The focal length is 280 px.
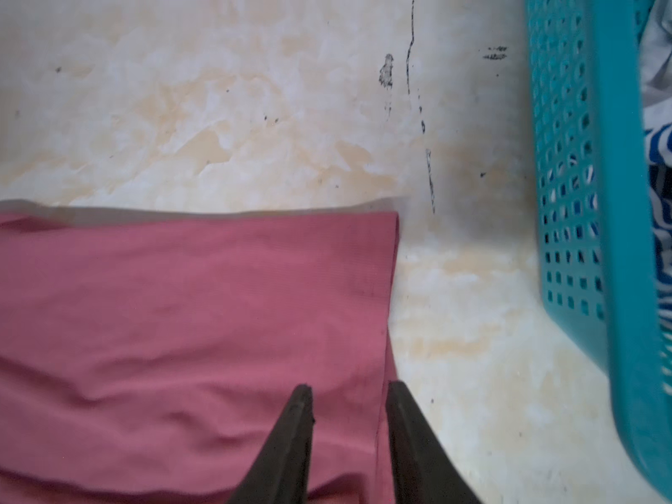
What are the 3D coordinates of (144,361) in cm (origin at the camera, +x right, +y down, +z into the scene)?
(-13.9, 7.4, 20.9)

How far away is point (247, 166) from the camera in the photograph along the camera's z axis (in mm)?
215

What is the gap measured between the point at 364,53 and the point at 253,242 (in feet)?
0.511

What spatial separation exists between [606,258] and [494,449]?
150mm

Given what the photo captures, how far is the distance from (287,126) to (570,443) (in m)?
0.278

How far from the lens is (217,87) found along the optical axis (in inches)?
8.73

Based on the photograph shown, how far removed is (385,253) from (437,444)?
0.134 meters

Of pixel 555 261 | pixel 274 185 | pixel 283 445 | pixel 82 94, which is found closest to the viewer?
pixel 283 445

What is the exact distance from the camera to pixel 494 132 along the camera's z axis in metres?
0.195

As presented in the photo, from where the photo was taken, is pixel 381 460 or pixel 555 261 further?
pixel 381 460

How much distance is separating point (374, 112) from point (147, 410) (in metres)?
0.259

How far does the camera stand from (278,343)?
202mm

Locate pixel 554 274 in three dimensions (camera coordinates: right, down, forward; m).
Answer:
(0.126, 0.012, 0.159)

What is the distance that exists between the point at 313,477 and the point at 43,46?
0.384 m

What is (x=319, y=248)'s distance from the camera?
203mm

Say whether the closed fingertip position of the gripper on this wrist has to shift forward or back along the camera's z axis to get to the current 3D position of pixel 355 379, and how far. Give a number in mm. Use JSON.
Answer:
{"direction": "forward", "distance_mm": 100}

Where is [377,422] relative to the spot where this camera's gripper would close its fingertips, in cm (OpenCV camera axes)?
(2.5, 5.8, 9.7)

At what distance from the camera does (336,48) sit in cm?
21.3

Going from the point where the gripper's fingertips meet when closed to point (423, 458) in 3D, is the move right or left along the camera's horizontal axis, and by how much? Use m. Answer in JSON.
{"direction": "right", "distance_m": 0.017}

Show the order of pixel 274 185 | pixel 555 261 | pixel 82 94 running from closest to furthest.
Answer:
pixel 555 261 → pixel 274 185 → pixel 82 94

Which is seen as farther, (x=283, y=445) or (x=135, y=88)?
(x=135, y=88)

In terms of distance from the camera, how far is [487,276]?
0.189m

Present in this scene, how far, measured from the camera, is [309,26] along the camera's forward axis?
216mm

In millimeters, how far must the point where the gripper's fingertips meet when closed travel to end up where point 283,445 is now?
29

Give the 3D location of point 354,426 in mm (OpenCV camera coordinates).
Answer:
(13, 111, 194)

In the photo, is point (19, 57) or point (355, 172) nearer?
point (355, 172)

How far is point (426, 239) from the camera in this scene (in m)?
0.196
